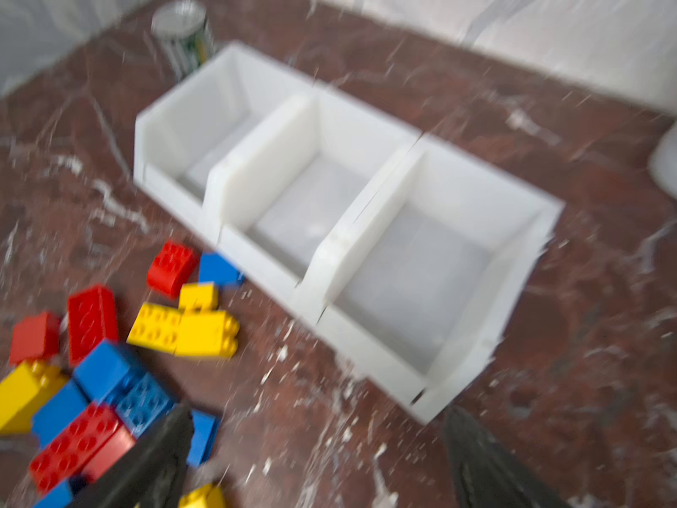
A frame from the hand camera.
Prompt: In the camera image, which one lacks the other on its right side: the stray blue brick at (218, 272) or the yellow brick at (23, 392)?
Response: the stray blue brick

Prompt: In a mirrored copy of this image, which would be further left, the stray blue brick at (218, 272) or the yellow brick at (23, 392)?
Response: the stray blue brick

